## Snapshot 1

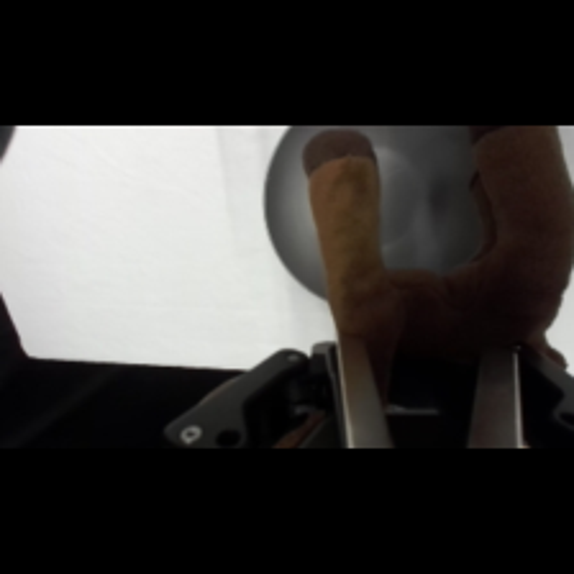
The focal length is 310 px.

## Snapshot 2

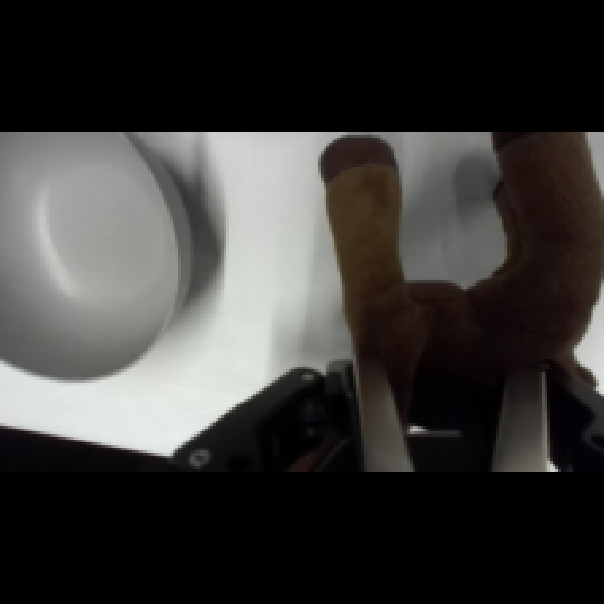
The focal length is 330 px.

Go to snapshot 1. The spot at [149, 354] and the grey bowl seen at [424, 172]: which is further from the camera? spot at [149, 354]
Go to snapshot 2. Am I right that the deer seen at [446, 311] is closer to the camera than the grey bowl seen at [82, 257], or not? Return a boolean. true
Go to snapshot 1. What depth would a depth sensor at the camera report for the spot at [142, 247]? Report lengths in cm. 37.4
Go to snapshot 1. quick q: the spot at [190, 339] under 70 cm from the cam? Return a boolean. true
